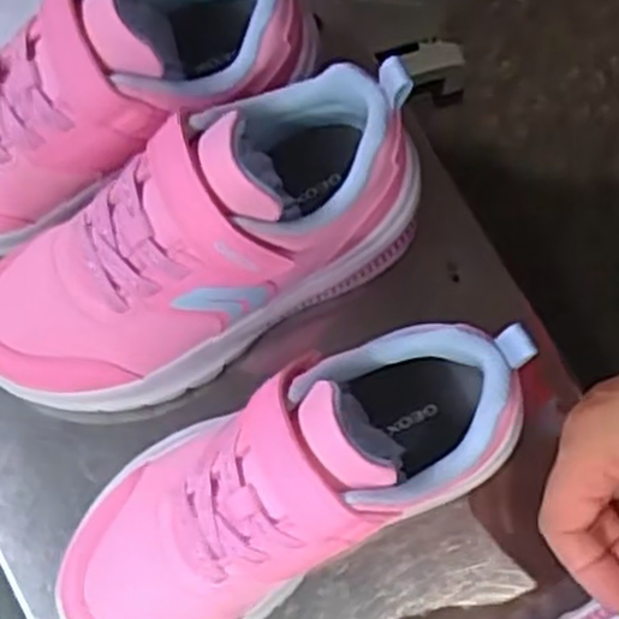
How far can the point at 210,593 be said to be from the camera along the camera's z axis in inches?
12.81

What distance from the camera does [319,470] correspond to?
305mm

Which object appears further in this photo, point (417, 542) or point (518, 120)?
point (518, 120)

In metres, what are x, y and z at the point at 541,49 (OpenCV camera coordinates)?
(0.314, -0.346, 1.258)

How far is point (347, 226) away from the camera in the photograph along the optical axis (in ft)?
1.195

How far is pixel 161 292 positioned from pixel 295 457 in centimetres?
9.1

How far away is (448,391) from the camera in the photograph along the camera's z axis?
0.370 m

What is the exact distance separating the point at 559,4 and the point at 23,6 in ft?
3.248

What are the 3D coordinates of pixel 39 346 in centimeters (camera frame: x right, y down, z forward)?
(-11.1, 1.6, 36.8)

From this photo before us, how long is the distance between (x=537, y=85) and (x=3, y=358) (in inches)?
40.28

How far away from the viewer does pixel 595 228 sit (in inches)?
46.45

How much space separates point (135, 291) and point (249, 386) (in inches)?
3.16

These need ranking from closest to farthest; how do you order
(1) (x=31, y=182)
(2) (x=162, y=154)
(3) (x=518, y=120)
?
(2) (x=162, y=154), (1) (x=31, y=182), (3) (x=518, y=120)

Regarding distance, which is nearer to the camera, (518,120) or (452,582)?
(452,582)

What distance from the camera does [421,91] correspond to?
1.190 m

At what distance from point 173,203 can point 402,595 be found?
190mm

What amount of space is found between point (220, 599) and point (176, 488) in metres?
0.046

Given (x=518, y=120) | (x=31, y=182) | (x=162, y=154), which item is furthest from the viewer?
(x=518, y=120)

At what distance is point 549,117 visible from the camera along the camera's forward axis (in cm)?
122.7

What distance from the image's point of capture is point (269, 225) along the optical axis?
34.0 centimetres

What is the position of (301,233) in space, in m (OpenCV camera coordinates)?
(-0.003, -0.028, 0.349)

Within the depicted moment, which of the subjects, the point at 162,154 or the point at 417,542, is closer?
the point at 162,154

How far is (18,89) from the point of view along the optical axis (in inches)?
14.49
